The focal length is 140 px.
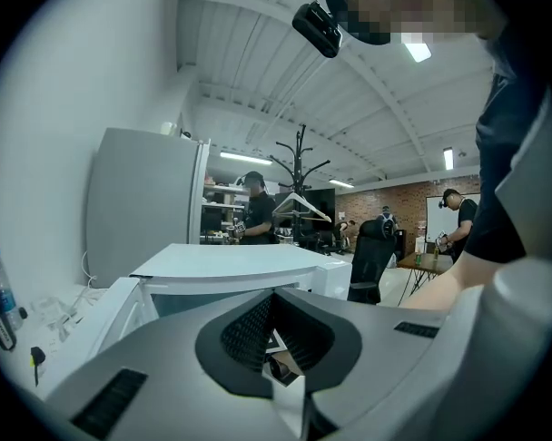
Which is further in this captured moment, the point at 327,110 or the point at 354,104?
the point at 327,110

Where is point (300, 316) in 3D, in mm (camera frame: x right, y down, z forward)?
(15, 57, 71)

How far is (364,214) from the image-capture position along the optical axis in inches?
171.45

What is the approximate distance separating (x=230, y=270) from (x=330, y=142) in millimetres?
3386

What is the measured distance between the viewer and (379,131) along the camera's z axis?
2.026 m

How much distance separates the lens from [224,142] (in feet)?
9.901

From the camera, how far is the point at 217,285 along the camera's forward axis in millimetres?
200

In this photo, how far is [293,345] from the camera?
0.252 ft

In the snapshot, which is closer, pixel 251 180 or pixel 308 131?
pixel 251 180

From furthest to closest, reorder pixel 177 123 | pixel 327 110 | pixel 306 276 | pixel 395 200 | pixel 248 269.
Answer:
pixel 395 200 → pixel 327 110 → pixel 177 123 → pixel 306 276 → pixel 248 269

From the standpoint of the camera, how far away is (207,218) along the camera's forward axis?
2904 mm

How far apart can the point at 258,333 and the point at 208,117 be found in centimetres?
304.7

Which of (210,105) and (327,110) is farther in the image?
(327,110)

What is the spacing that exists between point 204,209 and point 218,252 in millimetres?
3400

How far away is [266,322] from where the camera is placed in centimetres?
9.0

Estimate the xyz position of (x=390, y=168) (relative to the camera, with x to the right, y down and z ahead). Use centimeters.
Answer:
(369.0, -168.5, 348.7)

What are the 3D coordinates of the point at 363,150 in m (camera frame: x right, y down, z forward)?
(2.195, -1.771, 2.873)

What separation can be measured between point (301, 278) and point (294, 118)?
2.735 m

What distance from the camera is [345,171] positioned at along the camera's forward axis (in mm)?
4094

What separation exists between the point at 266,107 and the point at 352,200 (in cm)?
421.9

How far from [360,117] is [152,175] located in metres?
2.881

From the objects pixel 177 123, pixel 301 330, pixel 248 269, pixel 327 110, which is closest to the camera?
pixel 301 330

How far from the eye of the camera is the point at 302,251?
426mm
